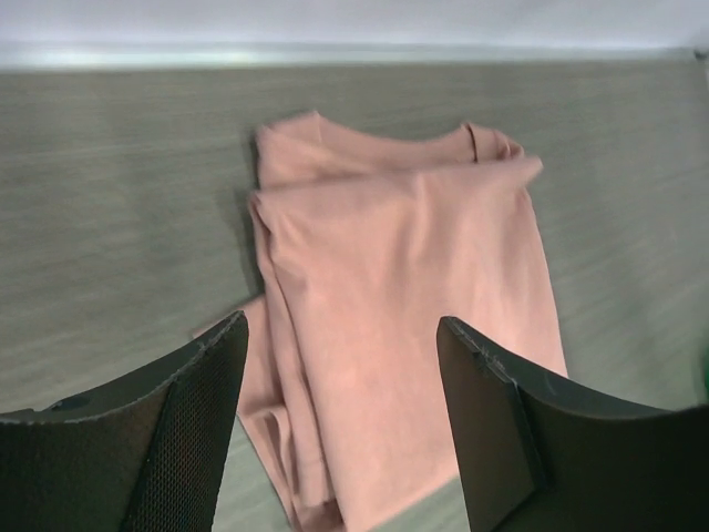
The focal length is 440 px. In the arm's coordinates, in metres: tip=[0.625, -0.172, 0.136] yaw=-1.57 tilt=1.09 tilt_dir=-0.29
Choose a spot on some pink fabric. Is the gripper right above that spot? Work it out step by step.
Pink fabric: pixel (384, 235)
Going straight down, the gripper lands at: (253, 325)
Gap right in the picture ≈ 0.073 m
Gap up in the picture ≈ 0.054 m
Picture right, in the arm's axes = (cos(yaw), sin(yaw)) = (cos(-1.57), sin(-1.57)) = (0.001, -1.000)
Picture up, in the arm's axes = (-sin(yaw), cos(yaw)) = (1.000, 0.001)
Move = gap right × picture right + gap up × picture up = 0.073 × (0.001, -1.000) + 0.054 × (1.000, 0.001) = (0.054, -0.073) m
Goal = tip + move = (0.625, -0.172) + (0.054, -0.073) = (0.679, -0.245) m
Distance to move = √(0.054² + (-0.073)²) = 0.091 m
Lined up (within 0.02 m)? 0.091 ≥ 0.02, so no
